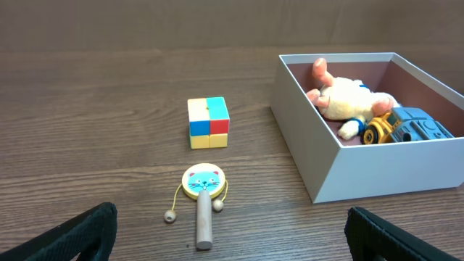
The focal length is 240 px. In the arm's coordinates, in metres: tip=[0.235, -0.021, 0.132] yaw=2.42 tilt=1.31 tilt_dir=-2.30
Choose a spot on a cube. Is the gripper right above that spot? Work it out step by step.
Cube: pixel (218, 138)
Where the gripper would land: below the image
Error right in the image ≈ -0.012 m
Error up in the image ≈ 0.179 m
Image right, in the arm's axes = (cos(yaw), sin(yaw)) = (cos(2.42), sin(2.42)) = (-0.751, 0.661)
Image up, in the arm's axes = (-sin(yaw), cos(yaw)) = (-0.661, -0.751)
Move = error right · image right + error up · image up = -0.012 · (-0.751, 0.661) + 0.179 · (-0.661, -0.751) = (-0.109, -0.142) m
Target = tip + move = (0.235, -0.021) + (-0.109, -0.142) = (0.126, -0.163) m
Length of the move = √((-0.109)² + (-0.142)²) = 0.179 m
Lined up (within 0.02 m)? 0.179 ≥ 0.02, so no
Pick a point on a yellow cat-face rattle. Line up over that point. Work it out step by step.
Yellow cat-face rattle: pixel (204, 184)
Where the gripper would land: below the image
Error right in the image ≈ -0.026 m
Error up in the image ≈ 0.111 m
Image right, in the arm's axes = (cos(yaw), sin(yaw)) = (cos(2.42), sin(2.42)) = (-0.751, 0.661)
Image up, in the arm's axes = (-sin(yaw), cos(yaw)) = (-0.661, -0.751)
Move = error right · image right + error up · image up = -0.026 · (-0.751, 0.661) + 0.111 · (-0.661, -0.751) = (-0.054, -0.101) m
Target = tip + move = (0.235, -0.021) + (-0.054, -0.101) = (0.181, -0.122) m
Length of the move = √((-0.054)² + (-0.101)²) = 0.115 m
Lined up already (within 0.02 m)? 0.115 ≥ 0.02, so no
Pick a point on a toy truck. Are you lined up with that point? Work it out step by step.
Toy truck: pixel (404, 124)
Where the gripper would land: below the image
Error right in the image ≈ 0.207 m
Error up in the image ≈ 0.164 m
Image right, in the arm's axes = (cos(yaw), sin(yaw)) = (cos(2.42), sin(2.42)) = (-0.751, 0.661)
Image up, in the arm's axes = (-sin(yaw), cos(yaw)) = (-0.661, -0.751)
Move = error right · image right + error up · image up = 0.207 · (-0.751, 0.661) + 0.164 · (-0.661, -0.751) = (-0.264, 0.014) m
Target = tip + move = (0.235, -0.021) + (-0.264, 0.014) = (-0.029, -0.007) m
Length of the move = √((-0.264)² + 0.014²) = 0.264 m
Lined up (within 0.02 m)? 0.264 ≥ 0.02, so no
